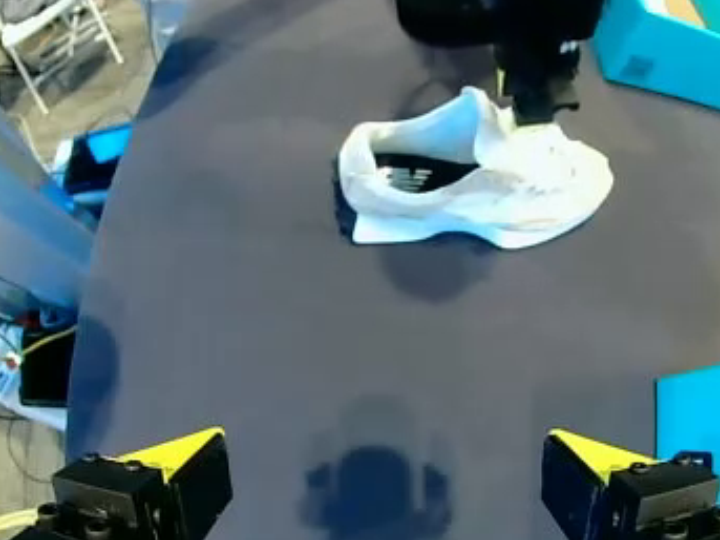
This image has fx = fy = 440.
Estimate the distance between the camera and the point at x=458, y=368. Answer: 40.4 centimeters
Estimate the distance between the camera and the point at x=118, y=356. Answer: 42.4 centimeters
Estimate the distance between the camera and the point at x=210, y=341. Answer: 42.6 centimeters
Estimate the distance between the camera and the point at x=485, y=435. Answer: 38.2 centimeters
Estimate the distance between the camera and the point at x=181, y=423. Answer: 39.9 centimeters
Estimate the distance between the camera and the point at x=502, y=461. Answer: 37.3 centimeters
